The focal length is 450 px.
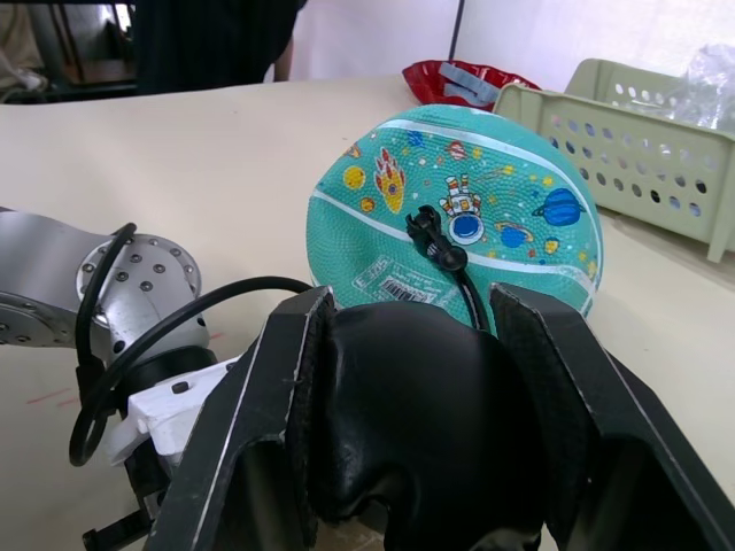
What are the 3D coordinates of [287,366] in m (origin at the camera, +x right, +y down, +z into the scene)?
(-0.012, 0.014, 0.065)

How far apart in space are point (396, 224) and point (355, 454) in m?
0.215

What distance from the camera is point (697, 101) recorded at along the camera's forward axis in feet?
1.525

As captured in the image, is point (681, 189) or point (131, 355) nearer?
point (131, 355)

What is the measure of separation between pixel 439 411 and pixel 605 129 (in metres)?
0.486

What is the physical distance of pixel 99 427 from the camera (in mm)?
201

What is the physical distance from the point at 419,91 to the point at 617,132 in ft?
1.183

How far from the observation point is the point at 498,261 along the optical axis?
24.0 centimetres

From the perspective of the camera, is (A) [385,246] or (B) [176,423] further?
(A) [385,246]

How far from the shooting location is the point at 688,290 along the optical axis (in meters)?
0.398

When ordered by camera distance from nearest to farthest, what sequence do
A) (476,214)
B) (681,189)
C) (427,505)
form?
(427,505) < (476,214) < (681,189)

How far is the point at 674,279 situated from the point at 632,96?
1.129 ft

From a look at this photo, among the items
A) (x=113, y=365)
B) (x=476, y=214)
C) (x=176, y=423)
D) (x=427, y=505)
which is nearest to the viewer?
(x=427, y=505)

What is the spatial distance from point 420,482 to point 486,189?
0.214 meters

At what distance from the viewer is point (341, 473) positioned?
0.208ft

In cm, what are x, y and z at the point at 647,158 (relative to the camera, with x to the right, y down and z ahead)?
(27.9, -11.2, 44.5)

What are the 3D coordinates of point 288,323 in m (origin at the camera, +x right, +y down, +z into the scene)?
(-0.013, 0.009, 0.074)

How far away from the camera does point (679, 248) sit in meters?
0.455

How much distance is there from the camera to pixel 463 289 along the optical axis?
0.234m

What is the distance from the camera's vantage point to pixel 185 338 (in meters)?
0.222

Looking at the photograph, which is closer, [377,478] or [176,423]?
[377,478]

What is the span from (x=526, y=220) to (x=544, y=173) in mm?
27

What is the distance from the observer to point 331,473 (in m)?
0.064
